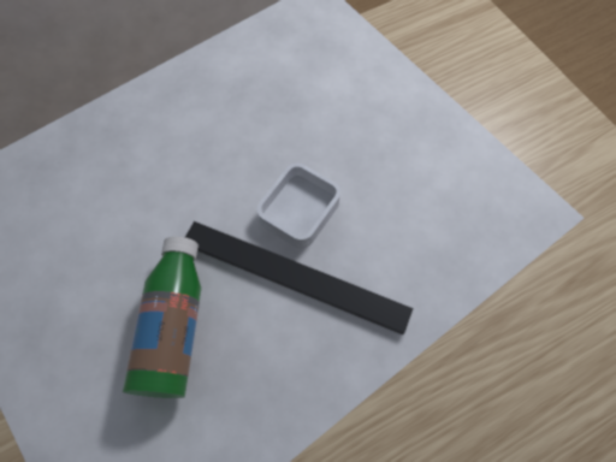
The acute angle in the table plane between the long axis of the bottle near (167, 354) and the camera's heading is 3 degrees.
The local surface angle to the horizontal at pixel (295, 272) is 0 degrees.
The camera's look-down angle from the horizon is 65 degrees.
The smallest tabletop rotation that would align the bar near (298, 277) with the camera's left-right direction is 23 degrees.
